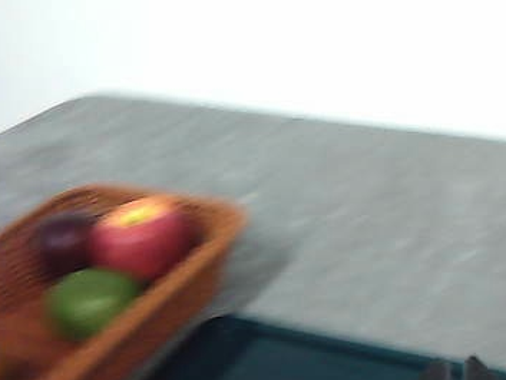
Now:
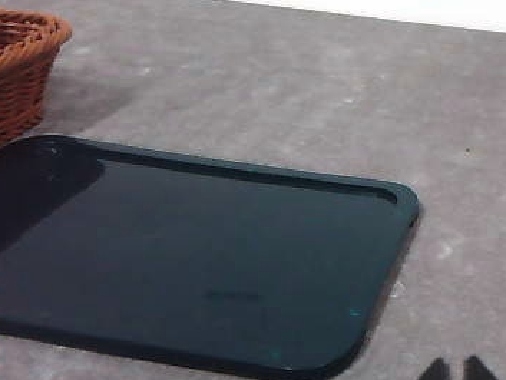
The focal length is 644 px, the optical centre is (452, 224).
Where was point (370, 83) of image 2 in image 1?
[488, 230]
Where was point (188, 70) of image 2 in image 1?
[334, 221]
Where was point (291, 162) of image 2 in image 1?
[420, 338]
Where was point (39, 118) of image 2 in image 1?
[220, 289]
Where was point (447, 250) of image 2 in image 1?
out of view
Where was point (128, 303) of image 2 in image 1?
out of view
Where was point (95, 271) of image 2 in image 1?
out of view
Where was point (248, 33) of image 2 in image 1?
[383, 168]
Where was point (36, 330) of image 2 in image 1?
out of view
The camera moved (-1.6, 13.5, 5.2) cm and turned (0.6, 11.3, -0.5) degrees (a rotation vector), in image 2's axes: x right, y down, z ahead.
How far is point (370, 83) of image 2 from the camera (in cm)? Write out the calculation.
In image 1: (488, 230)
Lens distortion: small
Without the rotation = (488, 230) rotated by (-0.6, -11.3, 0.5) degrees = (360, 237)
Disparity in y = 237 - 83 = 154 px
Pixels from centre = 237 - 224 = 13 px
Depth = (focal length * move down - pixels from centre * move ahead) / disparity = (644 * 13.5 - 13 * 5.2) / 154 = (8694 - 67.6) / 154 = 8626.4 / 154 = 56.0 cm
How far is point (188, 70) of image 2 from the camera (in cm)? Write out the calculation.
In image 1: (334, 221)
Lens distortion: small
Without the rotation = (334, 221) rotated by (-0.6, -11.3, 0.5) degrees = (196, 226)
Disparity in y = 226 - 70 = 156 px
Pixels from centre = 226 - 224 = 2 px
Depth = (focal length * move down - pixels from centre * move ahead) / disparity = (644 * 13.5 - 2 * 5.2) / 156 = (8694 - 10.4) / 156 = 8683.6 / 156 = 55.7 cm
